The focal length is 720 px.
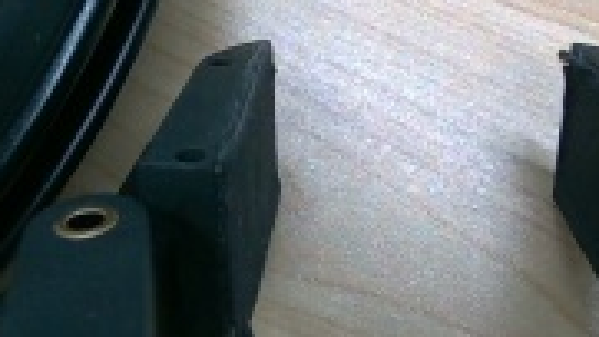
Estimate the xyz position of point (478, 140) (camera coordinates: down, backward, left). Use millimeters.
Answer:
(-4, -112, -28)

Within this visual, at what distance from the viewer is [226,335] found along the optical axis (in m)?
0.077

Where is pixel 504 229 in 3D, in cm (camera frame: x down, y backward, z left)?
(0.9, -10.7, -3.1)

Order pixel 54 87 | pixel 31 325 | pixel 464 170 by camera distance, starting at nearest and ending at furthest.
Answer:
pixel 31 325 → pixel 54 87 → pixel 464 170

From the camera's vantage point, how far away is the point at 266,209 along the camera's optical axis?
9.2 cm

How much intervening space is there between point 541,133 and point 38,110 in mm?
73

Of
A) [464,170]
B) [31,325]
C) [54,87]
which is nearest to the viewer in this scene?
[31,325]

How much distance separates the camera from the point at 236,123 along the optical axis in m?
0.077

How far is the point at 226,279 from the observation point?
7.4 cm

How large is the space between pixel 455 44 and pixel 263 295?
0.051 meters

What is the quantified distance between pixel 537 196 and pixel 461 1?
1.45 inches

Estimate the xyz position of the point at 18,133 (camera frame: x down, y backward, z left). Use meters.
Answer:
(-0.004, -0.082, 0.031)

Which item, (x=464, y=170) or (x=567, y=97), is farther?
(x=464, y=170)

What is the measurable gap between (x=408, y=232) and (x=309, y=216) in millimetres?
15

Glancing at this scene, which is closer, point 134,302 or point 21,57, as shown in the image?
point 134,302

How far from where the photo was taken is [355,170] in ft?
0.366

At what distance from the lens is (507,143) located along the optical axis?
0.111 m

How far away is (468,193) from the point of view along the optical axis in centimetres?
10.9

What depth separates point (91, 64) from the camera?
0.291 feet

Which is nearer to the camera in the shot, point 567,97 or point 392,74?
point 567,97

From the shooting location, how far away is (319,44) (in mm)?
120
